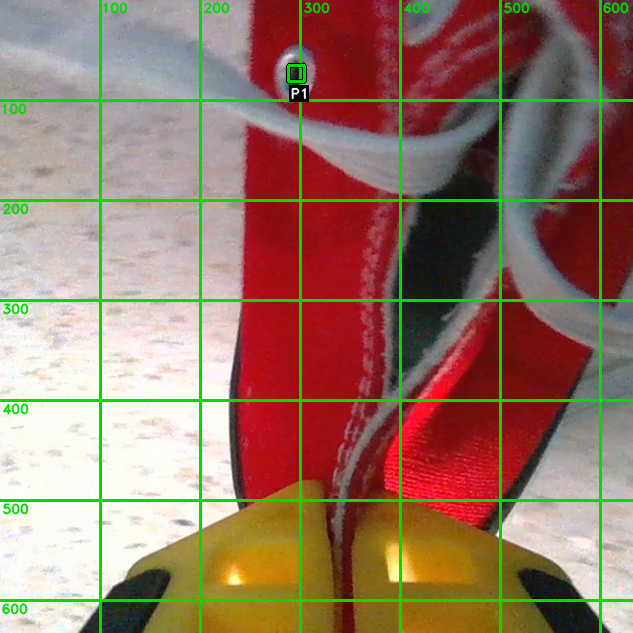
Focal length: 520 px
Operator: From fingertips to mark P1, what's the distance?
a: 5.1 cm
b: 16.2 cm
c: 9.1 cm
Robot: c
